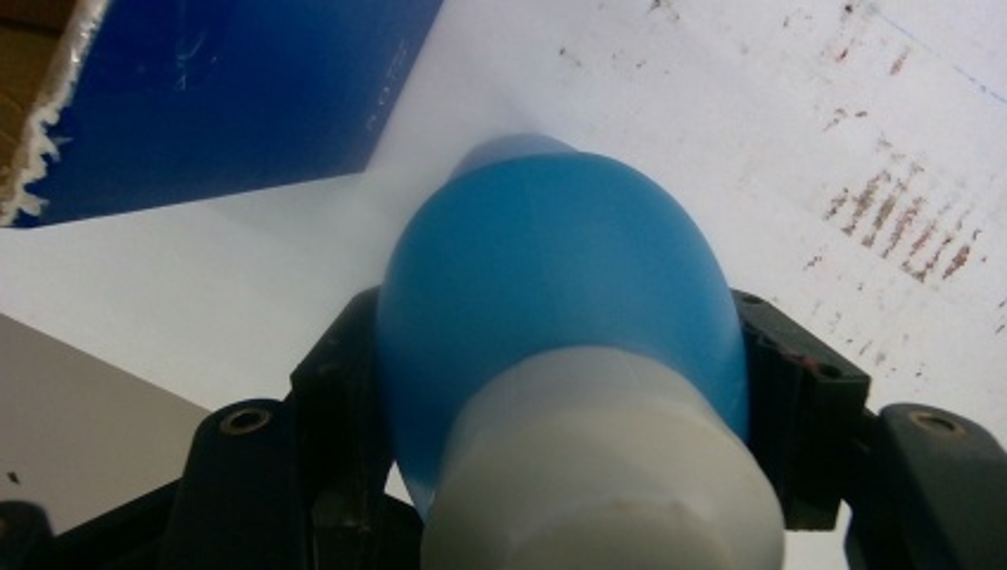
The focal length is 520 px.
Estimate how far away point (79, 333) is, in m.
0.237
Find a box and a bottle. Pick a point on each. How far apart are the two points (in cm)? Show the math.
Box: at (200, 100), depth ≈ 8.0 cm
Bottle: at (564, 385), depth ≈ 5.9 cm
Difference across the image ≈ 6.8 cm
Depth difference = 8.0 − 5.9 = 2.1 cm
Straight-line distance = √(difference across the image² + depth difference²) = √(6.8² + 2.1²) = 7.1 cm
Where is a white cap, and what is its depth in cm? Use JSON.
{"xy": [602, 476], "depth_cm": 5.0}
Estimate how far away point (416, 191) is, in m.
0.224
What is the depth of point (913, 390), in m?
0.256
